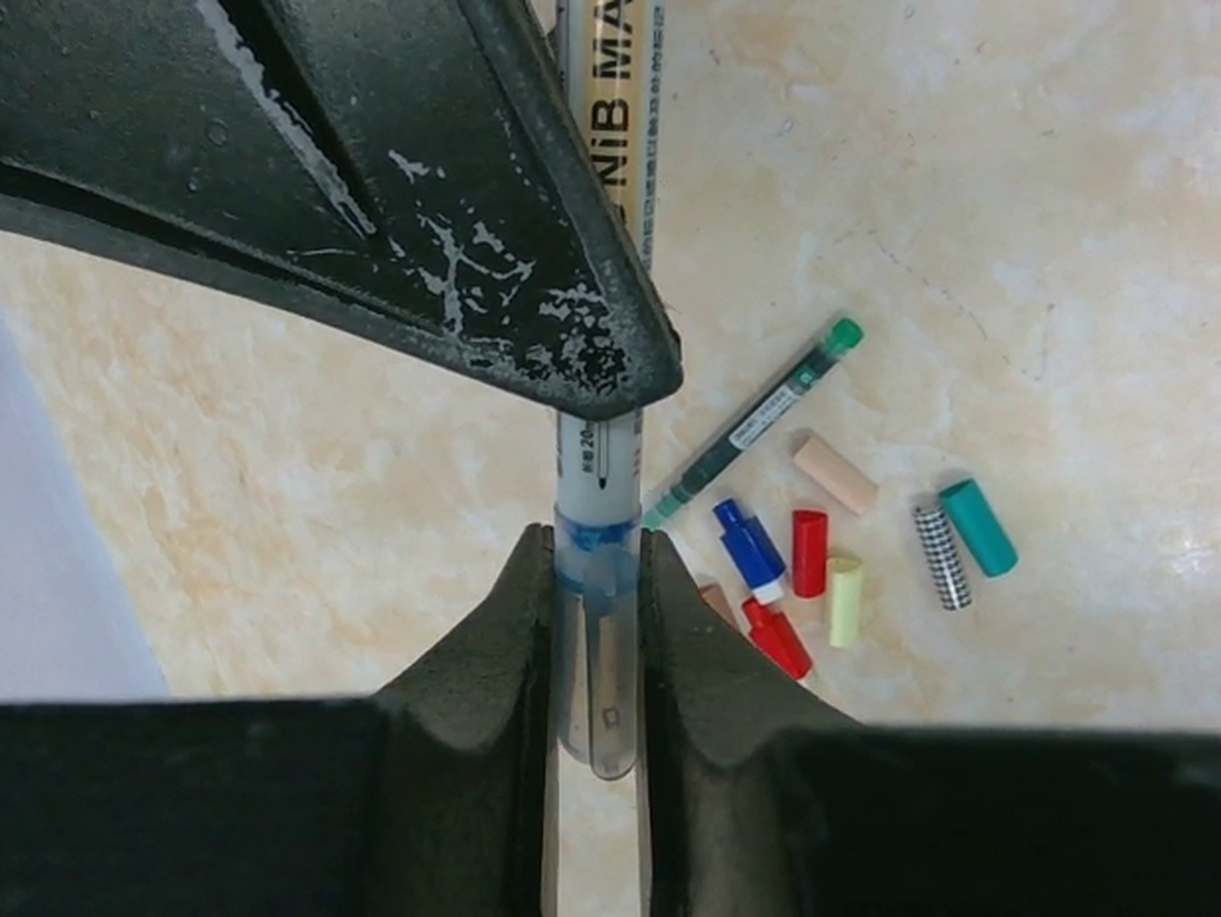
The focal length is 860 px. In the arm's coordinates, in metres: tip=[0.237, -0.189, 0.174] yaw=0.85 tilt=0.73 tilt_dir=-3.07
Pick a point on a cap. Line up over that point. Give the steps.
Cap: at (607, 720)
Going straight down, the gripper lands at: (873, 347)
Gap right in the image ≈ 0.019 m, after correcting for the viewing angle (in raw pixels, the point is left of the landing spot)
Gap up in the image ≈ -0.008 m
Image right, in the arm's axes = (cos(yaw), sin(yaw)) = (cos(0.85), sin(0.85)) = (0.660, 0.751)
Image up, in the arm's axes = (-sin(yaw), cos(yaw)) = (-0.751, 0.660)
Move = gap right × image right + gap up × image up = 0.019 × (0.660, 0.751) + (-0.008) × (-0.751, 0.660) = (0.019, 0.009) m
New position = tip + move = (0.237, -0.189) + (0.019, 0.009) = (0.256, -0.180) m
Length of the move = √(0.019² + 0.009²) = 0.021 m
Lined up before moving (within 0.02 m)? 0.021 ≥ 0.02, so no
